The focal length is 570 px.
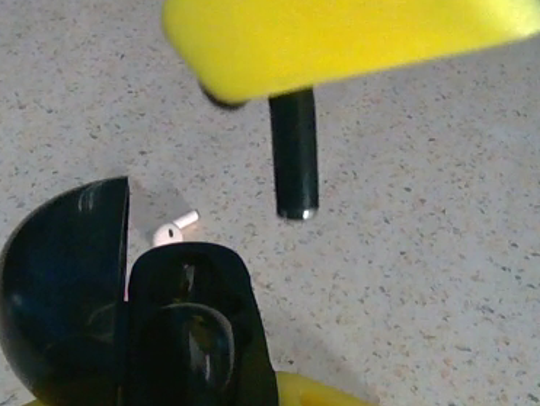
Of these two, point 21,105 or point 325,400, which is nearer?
point 325,400

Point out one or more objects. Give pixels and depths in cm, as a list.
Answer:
- small white earbud [176,229]: 25.8 cm
- black earbud [293,157]: 7.9 cm
- black case [197,389]: 6.5 cm

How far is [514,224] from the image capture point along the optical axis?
306mm

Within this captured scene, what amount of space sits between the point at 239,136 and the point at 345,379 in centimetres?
15.5

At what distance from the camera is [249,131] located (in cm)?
33.3

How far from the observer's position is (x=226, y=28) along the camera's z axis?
0.217 feet

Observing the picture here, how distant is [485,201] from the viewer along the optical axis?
31.6 cm

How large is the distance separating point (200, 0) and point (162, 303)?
45 mm

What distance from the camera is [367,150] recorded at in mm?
334

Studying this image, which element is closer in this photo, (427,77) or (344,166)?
(344,166)

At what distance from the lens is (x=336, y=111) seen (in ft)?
1.172

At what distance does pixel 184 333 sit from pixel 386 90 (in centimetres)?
33.8

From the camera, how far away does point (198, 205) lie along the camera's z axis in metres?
0.285

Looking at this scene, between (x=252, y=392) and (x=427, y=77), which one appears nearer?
(x=252, y=392)

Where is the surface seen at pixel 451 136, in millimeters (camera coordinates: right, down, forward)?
(107, -40, 354)

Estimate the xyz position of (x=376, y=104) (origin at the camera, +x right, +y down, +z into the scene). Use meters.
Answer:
(0.066, -0.063, 0.369)

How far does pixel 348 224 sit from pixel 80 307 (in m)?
0.236

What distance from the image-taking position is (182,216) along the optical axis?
0.889ft
